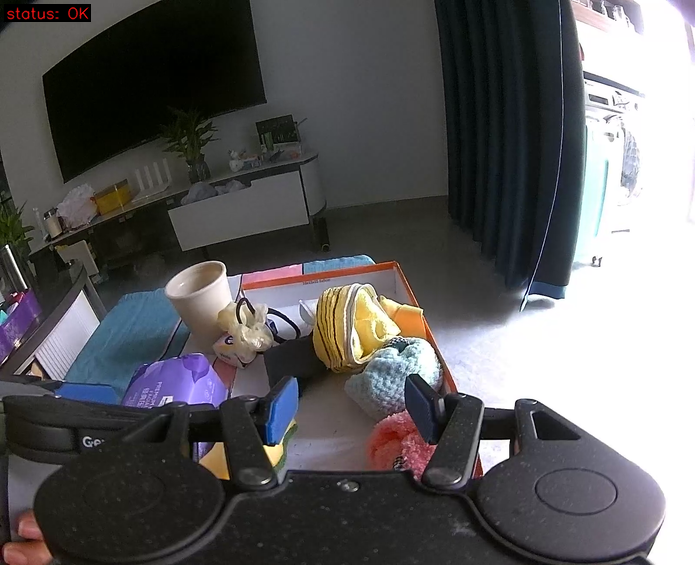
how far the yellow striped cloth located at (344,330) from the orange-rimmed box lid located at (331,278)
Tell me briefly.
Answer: About 15.0 cm.
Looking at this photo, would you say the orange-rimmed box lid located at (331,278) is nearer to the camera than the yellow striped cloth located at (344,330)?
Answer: no
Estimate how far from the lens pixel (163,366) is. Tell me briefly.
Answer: It's roughly 27.6 cm from the lens.
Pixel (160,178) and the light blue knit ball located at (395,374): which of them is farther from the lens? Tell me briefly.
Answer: It's pixel (160,178).
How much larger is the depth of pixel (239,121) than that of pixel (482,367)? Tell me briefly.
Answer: The gap is 51.6 cm.
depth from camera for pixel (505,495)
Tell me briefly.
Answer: About 4.7 cm.
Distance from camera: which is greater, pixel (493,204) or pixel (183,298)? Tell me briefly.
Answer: Pixel (493,204) lies farther out.
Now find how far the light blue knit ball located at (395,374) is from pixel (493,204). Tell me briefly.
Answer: About 101.6 cm, straight-line.
